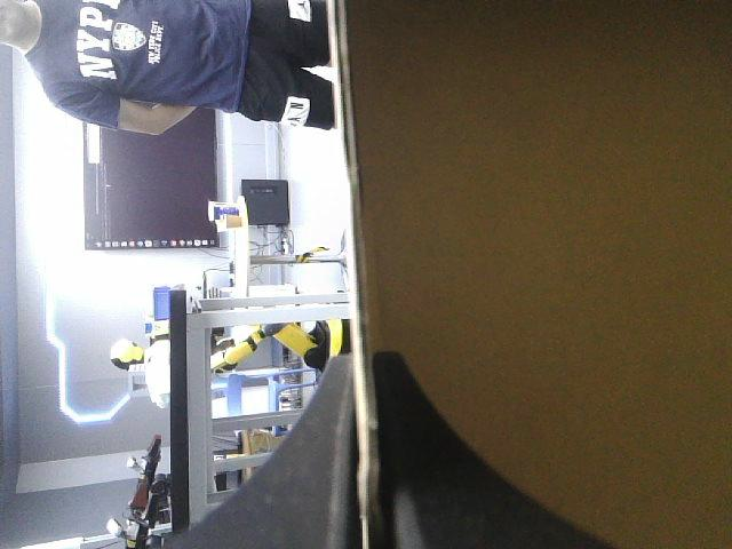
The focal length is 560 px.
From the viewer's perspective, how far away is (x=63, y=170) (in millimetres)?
5450

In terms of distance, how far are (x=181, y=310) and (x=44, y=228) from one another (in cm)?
458.8

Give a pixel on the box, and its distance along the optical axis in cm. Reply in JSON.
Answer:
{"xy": [539, 229], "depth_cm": 14.8}

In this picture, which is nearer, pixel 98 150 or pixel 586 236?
pixel 586 236

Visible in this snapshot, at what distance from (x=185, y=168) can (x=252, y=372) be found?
7.446 ft

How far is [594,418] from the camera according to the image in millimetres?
145

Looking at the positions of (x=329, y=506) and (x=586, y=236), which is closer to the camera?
(x=329, y=506)

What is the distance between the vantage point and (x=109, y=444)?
5.72 meters

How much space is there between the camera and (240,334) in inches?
127.28

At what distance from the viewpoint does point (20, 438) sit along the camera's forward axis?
5.47 metres

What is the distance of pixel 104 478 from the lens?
18.194 feet

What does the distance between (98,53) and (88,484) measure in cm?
506.2

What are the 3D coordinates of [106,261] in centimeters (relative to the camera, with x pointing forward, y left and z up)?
(560.1, 250.0, -14.9)

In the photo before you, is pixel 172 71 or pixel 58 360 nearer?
pixel 172 71

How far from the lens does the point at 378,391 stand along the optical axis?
0.324 feet

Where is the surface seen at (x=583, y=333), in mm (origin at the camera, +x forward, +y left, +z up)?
(146, -57, -22)

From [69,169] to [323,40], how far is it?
441.4 cm

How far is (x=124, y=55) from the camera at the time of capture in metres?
1.74
